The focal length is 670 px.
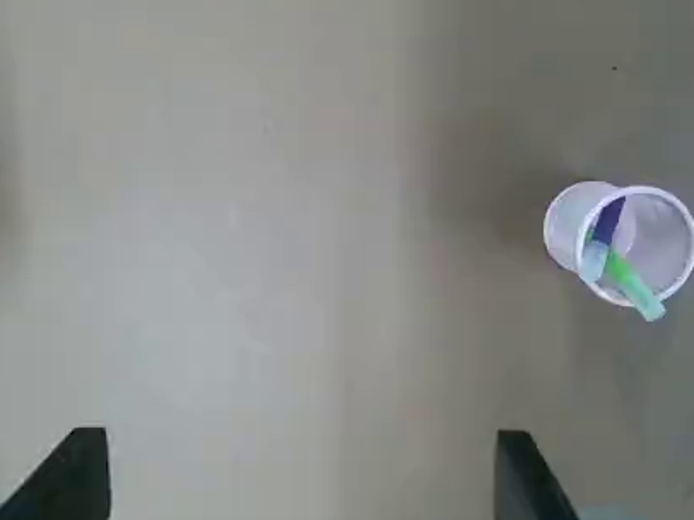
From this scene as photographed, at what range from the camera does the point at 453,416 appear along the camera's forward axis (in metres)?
0.616

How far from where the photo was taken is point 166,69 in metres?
0.549

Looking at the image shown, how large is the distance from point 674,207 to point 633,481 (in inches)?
11.22

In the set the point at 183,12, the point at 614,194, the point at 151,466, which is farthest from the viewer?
the point at 151,466

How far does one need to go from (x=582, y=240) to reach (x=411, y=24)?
224mm

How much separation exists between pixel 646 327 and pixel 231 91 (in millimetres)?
422

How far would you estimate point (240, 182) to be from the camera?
1.868 ft

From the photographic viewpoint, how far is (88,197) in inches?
22.47

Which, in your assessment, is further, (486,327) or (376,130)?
(486,327)

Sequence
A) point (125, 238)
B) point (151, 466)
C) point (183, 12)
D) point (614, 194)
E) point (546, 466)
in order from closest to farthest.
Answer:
point (546, 466) → point (614, 194) → point (183, 12) → point (125, 238) → point (151, 466)

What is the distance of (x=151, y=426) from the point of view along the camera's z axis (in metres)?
0.615

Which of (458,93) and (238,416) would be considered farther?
(238,416)

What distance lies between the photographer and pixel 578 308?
59.6 cm

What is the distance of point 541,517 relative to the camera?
0.108m

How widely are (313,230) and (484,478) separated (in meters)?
0.282

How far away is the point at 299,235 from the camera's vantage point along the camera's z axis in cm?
58.0

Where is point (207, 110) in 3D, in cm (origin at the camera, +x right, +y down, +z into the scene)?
(-11.8, -12.7, 55.6)

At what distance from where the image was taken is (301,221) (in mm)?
577

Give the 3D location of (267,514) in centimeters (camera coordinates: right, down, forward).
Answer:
(-7.5, 23.8, 63.3)

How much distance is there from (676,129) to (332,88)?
297mm

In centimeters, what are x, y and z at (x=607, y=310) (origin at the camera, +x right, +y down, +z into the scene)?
(23.3, 4.5, 59.7)

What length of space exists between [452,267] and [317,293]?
121 millimetres

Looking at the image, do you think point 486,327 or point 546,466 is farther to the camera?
point 486,327
